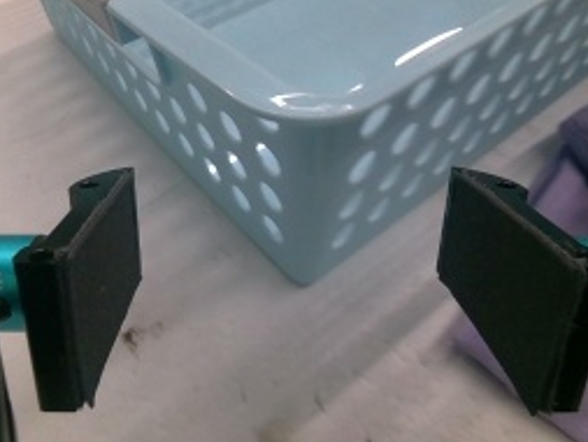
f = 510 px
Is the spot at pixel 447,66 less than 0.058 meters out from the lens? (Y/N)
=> N
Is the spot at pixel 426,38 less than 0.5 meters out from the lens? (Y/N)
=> Y
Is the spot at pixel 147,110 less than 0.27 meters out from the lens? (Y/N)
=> Y
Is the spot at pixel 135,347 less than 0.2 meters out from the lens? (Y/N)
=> Y
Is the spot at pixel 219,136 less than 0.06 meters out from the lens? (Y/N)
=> N
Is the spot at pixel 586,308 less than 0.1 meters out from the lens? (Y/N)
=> Y
